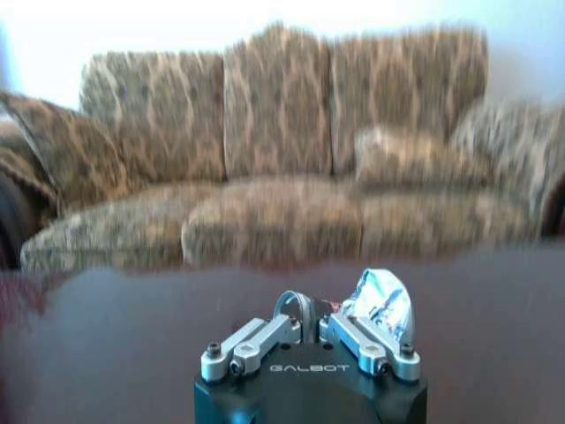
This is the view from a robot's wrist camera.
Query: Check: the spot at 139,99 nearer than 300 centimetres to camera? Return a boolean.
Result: True
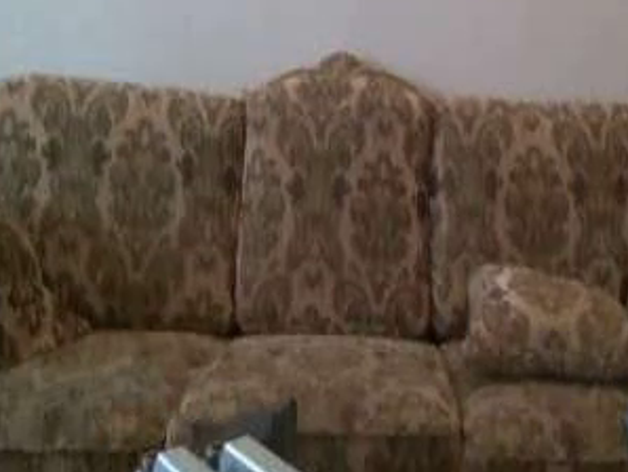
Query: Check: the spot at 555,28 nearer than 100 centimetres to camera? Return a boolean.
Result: False
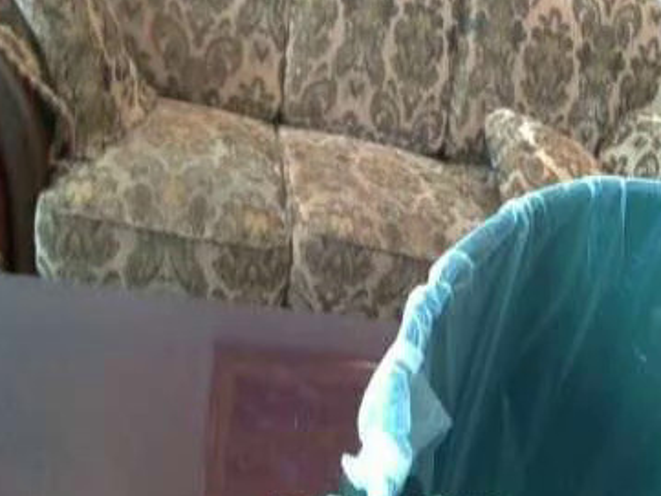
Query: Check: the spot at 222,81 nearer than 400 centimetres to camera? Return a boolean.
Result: True
